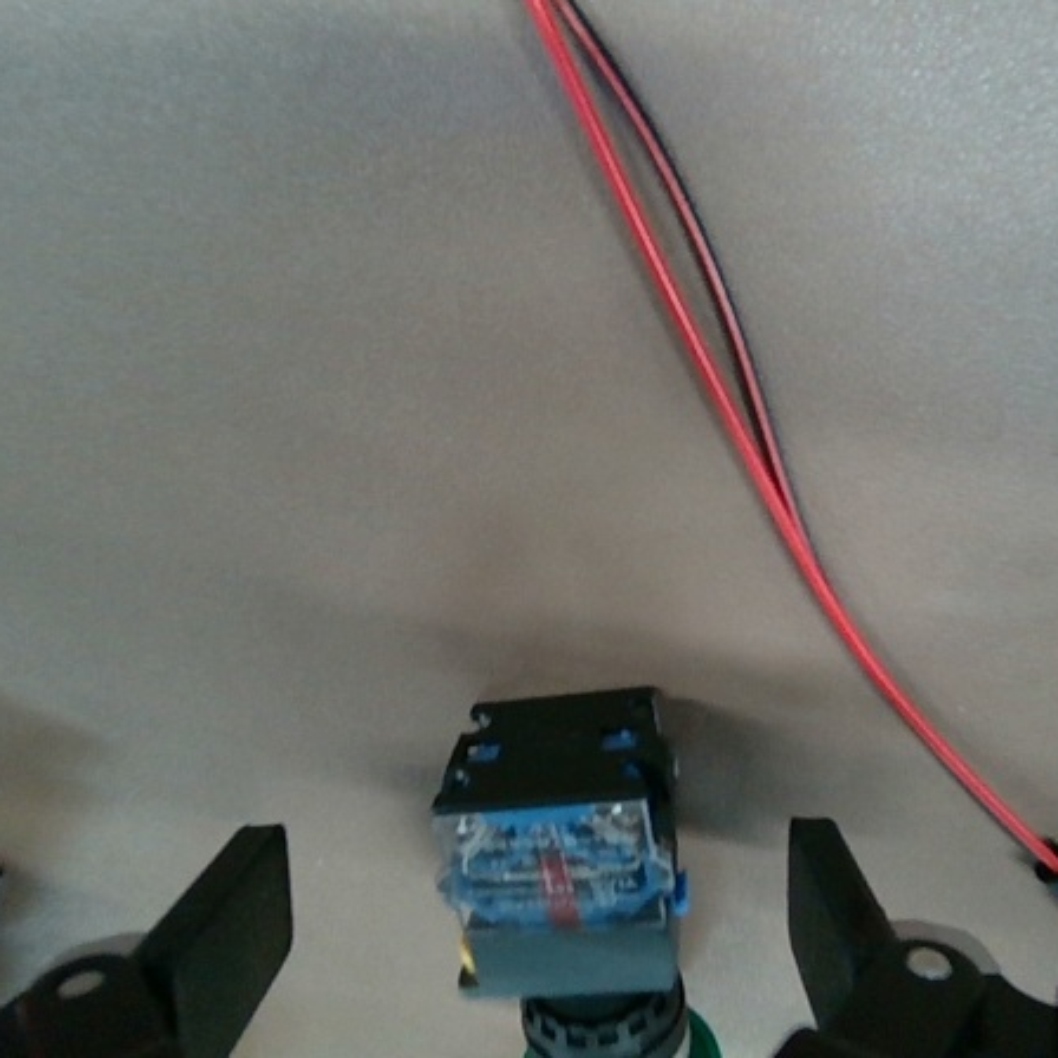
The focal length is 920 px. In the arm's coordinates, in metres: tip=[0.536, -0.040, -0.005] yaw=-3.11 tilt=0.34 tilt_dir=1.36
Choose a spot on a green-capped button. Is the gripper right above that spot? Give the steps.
Green-capped button: at (551, 853)
Spot straight below the gripper: (542, 847)
Gap right in the image ≈ 0.005 m
Gap up in the image ≈ 0.019 m
Image right, in the arm's axes = (cos(yaw), sin(yaw)) = (cos(-3.11), sin(-3.11)) = (-1.000, -0.032)
Image up, in the arm's axes = (-sin(yaw), cos(yaw)) = (0.032, -1.000)
Move = gap right × image right + gap up × image up = 0.005 × (-1.000, -0.032) + 0.019 × (0.032, -1.000) = (-0.004, -0.019) m
Target = tip + move = (0.536, -0.040) + (-0.004, -0.019) = (0.532, -0.059) m
Length of the move = √((-0.004)² + (-0.019)²) = 0.019 m
Lined up (within 0.02 m)? 0.019 < 0.02, so yes
